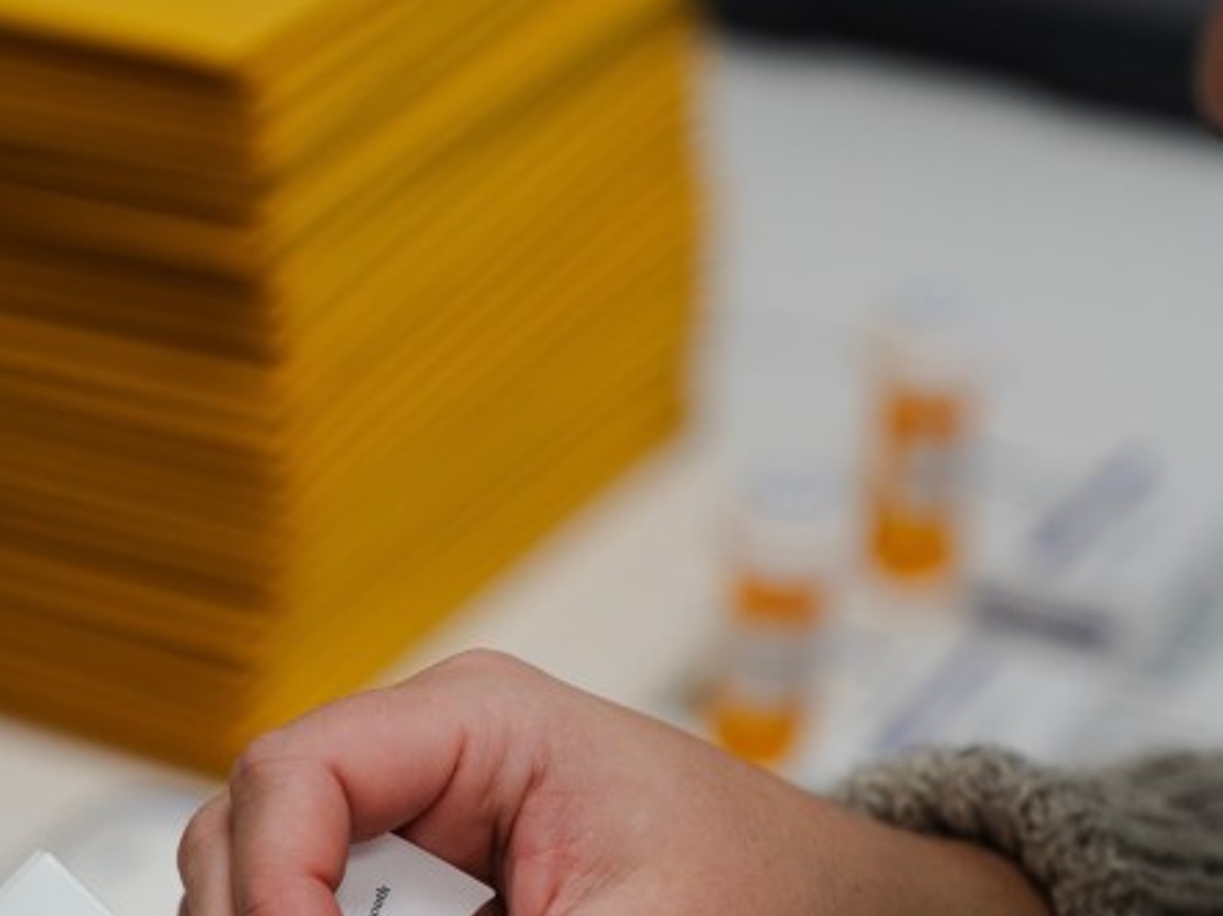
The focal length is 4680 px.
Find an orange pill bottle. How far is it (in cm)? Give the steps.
Location: (920, 441)
Opposite edges: (914, 590), (928, 286)
Apparent size = √((928 − 914)² + (590 − 286)²) = 304 px
True size ≈ 7.0 cm
Depth = focal length × true size ÷ apparent size = 4680 × 7.0 ÷ 304 = 107.8 cm
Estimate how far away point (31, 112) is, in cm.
93.1
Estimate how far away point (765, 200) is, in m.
1.26
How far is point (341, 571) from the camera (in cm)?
99.6
